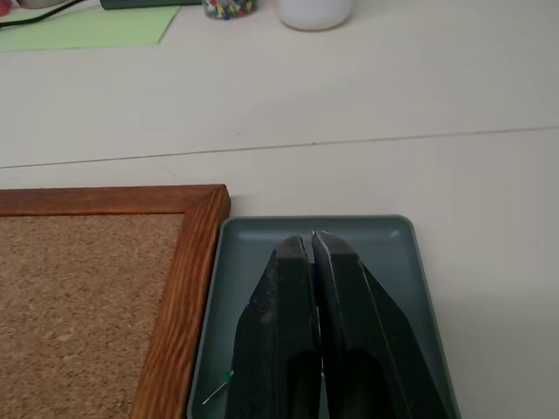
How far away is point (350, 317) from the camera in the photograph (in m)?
0.06

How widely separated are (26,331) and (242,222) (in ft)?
0.35

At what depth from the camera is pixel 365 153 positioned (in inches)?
8.67

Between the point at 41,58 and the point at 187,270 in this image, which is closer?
the point at 187,270

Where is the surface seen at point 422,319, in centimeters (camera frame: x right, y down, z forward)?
(6.1, 4.6, 14.3)

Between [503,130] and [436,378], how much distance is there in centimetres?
17.7

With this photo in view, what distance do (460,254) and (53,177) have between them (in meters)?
0.25

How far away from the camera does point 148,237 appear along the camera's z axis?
17.6 centimetres

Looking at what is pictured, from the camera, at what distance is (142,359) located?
137mm

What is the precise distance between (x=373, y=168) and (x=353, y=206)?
0.03m

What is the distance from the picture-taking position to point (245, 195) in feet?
0.67

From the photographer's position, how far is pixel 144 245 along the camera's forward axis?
0.570 feet

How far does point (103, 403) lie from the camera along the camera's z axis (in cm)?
12.8

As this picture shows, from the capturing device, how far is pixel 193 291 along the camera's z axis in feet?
0.50

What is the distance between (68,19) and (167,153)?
12.51 inches

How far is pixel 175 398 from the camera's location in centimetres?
12.4

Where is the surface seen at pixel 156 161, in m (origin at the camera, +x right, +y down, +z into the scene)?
(-0.079, -0.033, 0.229)

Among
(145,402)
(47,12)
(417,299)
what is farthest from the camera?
(47,12)

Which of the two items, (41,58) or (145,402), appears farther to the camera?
(41,58)

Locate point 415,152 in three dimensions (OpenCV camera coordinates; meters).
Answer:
(0.088, -0.037, 0.217)

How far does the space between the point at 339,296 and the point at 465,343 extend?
104 millimetres

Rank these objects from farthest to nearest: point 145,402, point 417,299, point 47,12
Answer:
point 47,12
point 417,299
point 145,402

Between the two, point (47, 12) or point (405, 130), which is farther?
point (47, 12)
